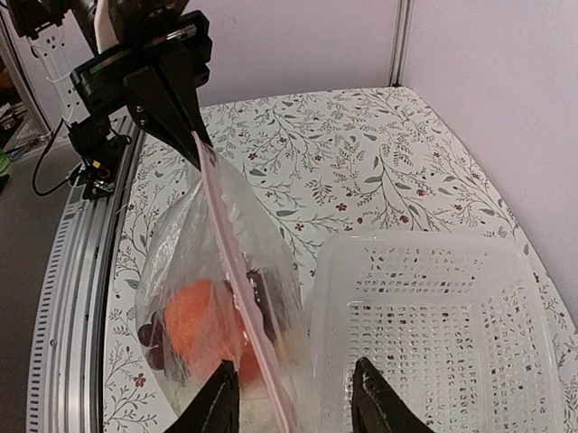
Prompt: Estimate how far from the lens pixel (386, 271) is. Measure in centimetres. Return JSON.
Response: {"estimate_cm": 35.6}

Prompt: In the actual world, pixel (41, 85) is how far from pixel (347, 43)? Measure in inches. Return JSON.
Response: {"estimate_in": 32.7}

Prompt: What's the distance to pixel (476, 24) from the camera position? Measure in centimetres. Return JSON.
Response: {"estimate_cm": 44.9}

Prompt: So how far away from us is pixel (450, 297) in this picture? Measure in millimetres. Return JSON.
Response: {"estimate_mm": 374}

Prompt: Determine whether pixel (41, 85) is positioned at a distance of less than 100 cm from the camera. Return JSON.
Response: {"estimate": true}

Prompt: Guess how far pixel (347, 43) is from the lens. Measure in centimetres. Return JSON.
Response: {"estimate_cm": 71.9}

